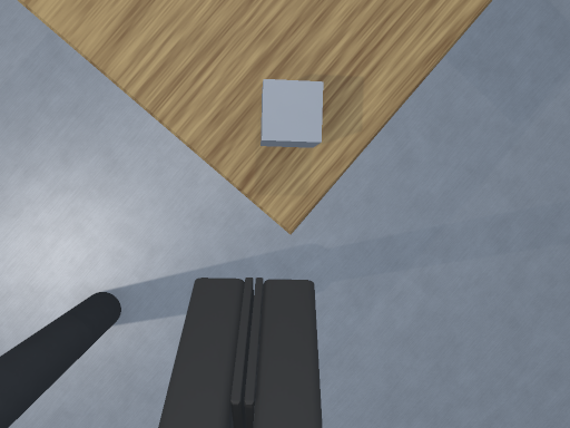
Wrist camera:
What is the forward (approach-axis) distance from the jaw tips to the spot at pixel (264,58)? (in centimeters) Round it. Spell it out. Twenty-four centimetres.
What is the forward (approach-axis) distance from the jaw tips to the block? (in centimeters) Round it. Spell it out. Eighteen centimetres.
What is the forward (approach-axis) distance from the jaw tips to the spot at pixel (379,49)? (in centimeters) Round it. Spell it out. Twenty-five centimetres.
What is the forward (approach-axis) distance from the jaw tips to the spot at pixel (273,99)? (in centimeters) Round it. Spell it out. Nineteen centimetres.
how much to nudge the hand left or right for the block
(in centimeters) Round it. Spell it out. Right: one centimetre.
